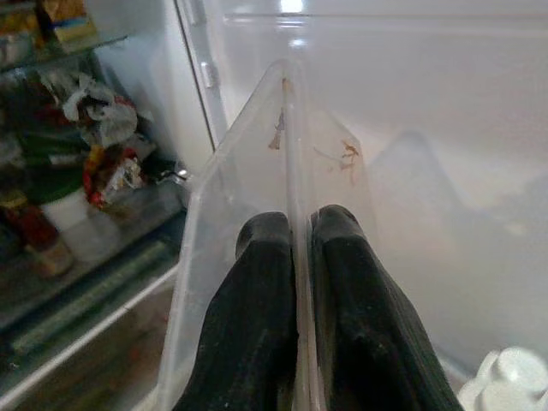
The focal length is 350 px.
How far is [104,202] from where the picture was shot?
620mm

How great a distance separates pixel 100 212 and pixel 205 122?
268 millimetres

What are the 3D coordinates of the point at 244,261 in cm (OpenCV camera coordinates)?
(-0.6, 1.2, 7.2)

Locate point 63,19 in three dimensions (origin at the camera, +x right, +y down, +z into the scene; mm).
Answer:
(-348, -303, 582)

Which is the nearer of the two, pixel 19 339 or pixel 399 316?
pixel 399 316

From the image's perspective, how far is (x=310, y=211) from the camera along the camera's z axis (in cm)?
10.0

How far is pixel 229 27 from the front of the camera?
16.20 inches

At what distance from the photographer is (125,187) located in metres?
0.636

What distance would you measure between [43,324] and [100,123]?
1.152 feet

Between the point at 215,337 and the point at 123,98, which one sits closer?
the point at 215,337

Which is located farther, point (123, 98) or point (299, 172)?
point (123, 98)

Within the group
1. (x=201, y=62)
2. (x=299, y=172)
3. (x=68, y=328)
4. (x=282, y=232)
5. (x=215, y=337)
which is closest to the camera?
(x=215, y=337)

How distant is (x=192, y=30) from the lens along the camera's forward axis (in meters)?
0.444

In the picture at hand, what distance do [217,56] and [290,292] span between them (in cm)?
43.4

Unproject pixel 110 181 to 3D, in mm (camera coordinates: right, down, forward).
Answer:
(-284, -35, 612)

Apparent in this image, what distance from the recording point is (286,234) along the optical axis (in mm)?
80

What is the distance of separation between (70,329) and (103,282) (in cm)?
8.9

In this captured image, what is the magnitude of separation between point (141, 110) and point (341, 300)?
0.674 meters

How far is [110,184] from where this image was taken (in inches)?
24.08

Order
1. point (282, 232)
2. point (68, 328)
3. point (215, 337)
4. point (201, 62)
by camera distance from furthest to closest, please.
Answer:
point (68, 328), point (201, 62), point (282, 232), point (215, 337)

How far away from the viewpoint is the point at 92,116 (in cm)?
60.1

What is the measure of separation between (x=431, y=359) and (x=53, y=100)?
73.0cm

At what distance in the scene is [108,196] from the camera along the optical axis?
24.29 inches
